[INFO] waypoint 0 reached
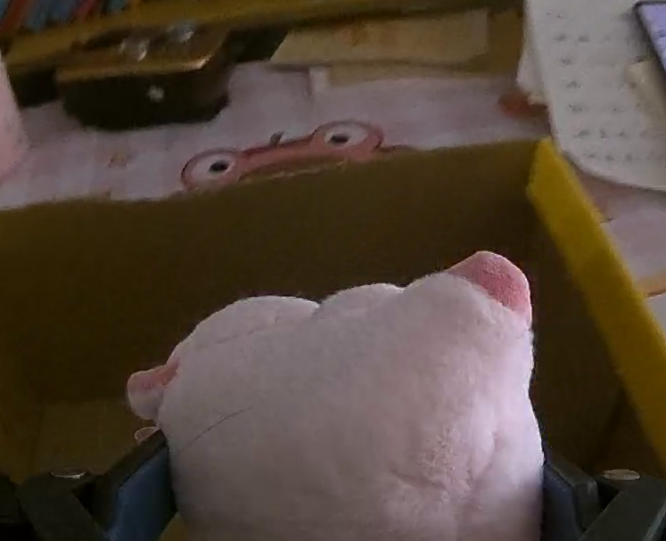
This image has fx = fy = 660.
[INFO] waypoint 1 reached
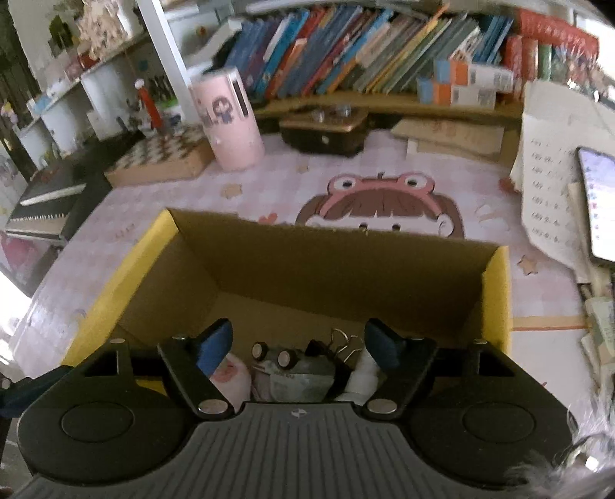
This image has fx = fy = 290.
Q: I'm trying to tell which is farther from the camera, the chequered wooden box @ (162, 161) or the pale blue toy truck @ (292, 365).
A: the chequered wooden box
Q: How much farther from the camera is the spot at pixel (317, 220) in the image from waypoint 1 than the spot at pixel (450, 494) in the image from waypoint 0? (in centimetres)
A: 25.2 cm
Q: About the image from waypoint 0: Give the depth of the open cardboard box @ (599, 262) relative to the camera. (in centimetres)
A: roughly 20.2 cm
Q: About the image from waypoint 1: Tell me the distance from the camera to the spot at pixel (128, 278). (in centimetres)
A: roughly 19.0 cm
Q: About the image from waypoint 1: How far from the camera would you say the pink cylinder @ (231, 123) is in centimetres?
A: roughly 40.4 cm
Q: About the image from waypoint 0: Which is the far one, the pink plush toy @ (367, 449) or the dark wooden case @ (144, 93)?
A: the dark wooden case
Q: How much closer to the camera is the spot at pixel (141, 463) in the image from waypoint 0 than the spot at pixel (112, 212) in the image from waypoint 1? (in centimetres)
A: 40.3 cm
